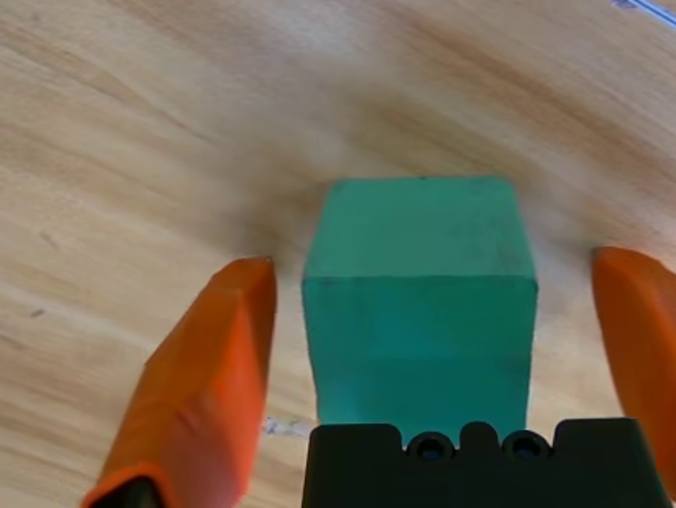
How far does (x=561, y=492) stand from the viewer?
2.69 inches

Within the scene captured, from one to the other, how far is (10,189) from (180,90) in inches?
1.98

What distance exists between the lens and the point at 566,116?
0.13 meters

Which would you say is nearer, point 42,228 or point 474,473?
point 474,473

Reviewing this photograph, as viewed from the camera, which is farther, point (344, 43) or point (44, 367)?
point (44, 367)

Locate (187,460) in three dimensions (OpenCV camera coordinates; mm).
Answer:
(-22, 31, 97)

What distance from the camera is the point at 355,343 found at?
0.367ft

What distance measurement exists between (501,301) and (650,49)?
0.199ft

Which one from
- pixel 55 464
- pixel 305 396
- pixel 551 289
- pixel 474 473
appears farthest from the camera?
pixel 55 464

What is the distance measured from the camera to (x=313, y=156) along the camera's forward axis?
14.1 centimetres

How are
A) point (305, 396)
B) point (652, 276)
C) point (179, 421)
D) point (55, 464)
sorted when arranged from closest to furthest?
point (179, 421), point (652, 276), point (305, 396), point (55, 464)

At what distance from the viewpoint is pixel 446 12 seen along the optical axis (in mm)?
121

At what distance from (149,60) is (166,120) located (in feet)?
0.04

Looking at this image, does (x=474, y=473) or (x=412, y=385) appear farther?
(x=412, y=385)

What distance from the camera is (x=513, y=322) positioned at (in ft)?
0.35

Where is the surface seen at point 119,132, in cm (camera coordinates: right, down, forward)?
(-4.8, -2.7, 14.4)

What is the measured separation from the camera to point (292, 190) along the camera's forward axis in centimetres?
14.6

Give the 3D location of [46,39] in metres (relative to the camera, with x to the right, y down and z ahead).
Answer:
(-0.060, -0.044, 0.135)

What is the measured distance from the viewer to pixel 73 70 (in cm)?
13.7

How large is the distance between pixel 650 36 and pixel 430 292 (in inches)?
2.67

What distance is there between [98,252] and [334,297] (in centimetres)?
7.8

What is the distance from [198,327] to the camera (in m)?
0.12
